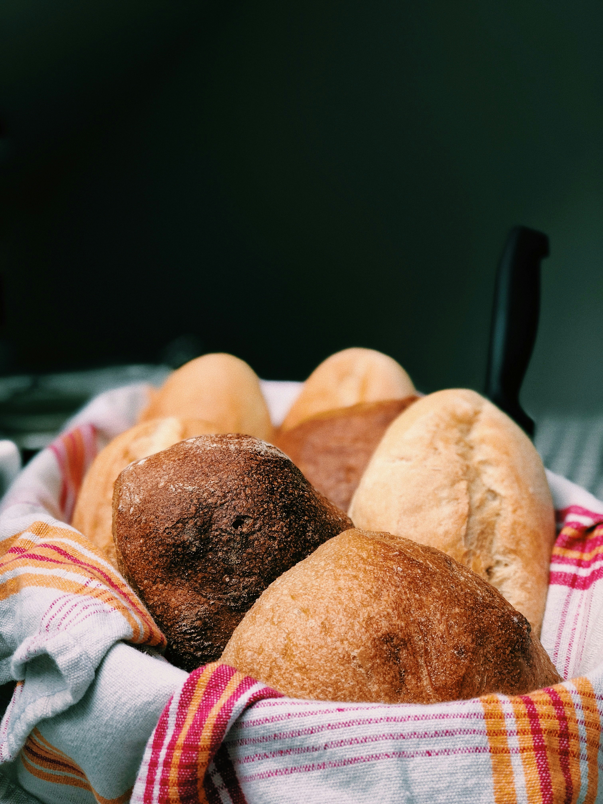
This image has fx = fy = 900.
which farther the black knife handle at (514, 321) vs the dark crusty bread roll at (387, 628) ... The black knife handle
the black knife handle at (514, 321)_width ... 2.4cm
